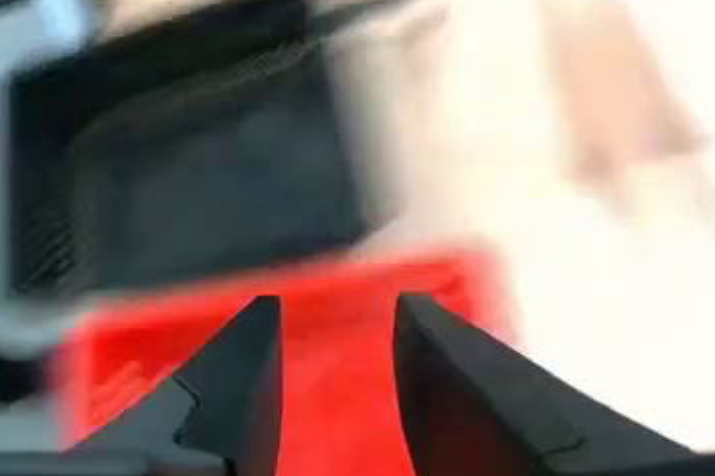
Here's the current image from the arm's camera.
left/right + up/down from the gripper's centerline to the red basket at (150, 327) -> Left 5.6 cm; down 7.1 cm.
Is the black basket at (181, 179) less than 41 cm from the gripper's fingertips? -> Yes.
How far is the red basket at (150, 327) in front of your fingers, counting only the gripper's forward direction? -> 11.6 cm.
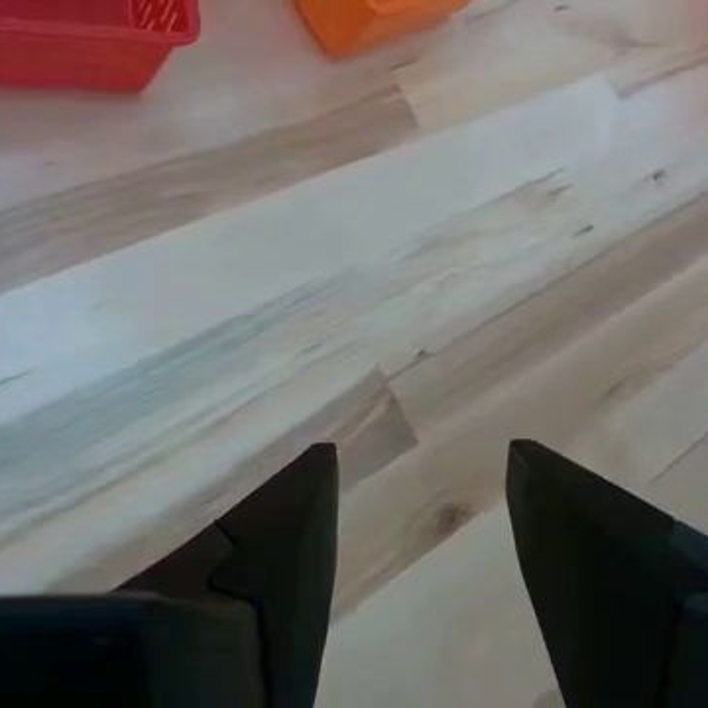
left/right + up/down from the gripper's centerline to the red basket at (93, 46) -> Left 10.4 cm; up 8.3 cm.
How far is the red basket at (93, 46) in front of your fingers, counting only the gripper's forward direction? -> 14.5 cm.
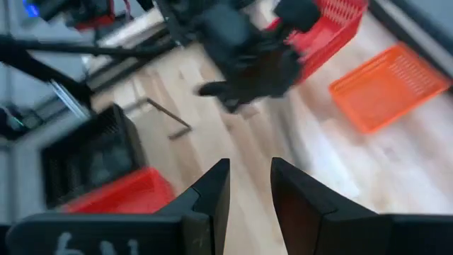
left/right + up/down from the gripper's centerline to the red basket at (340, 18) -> Right 18.4 cm; up 9.7 cm.
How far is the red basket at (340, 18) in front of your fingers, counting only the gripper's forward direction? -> 33.7 cm.
